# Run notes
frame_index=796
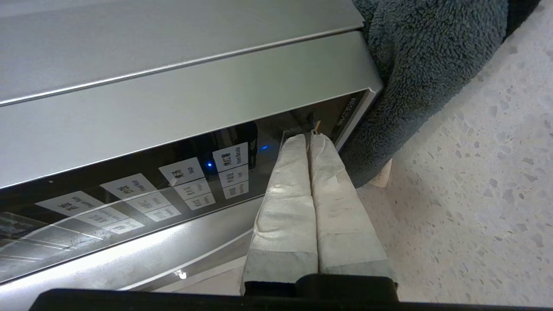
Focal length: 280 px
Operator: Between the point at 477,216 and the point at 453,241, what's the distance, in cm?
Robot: They're about 2.3 centimetres apart.
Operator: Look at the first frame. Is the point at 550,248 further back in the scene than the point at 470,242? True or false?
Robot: False.
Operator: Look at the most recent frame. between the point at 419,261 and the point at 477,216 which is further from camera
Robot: It would be the point at 419,261.
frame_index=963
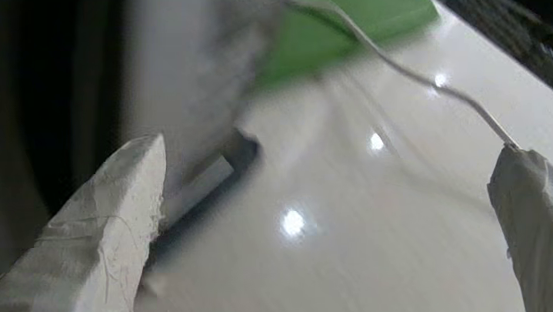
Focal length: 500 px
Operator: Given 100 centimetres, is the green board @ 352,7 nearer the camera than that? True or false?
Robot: True.
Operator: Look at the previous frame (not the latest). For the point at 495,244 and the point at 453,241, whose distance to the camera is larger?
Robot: The point at 453,241 lies farther out.
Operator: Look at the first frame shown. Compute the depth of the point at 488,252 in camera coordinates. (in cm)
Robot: Depth: 11.3 centimetres.
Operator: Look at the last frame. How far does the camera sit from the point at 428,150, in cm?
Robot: About 48.5 centimetres.
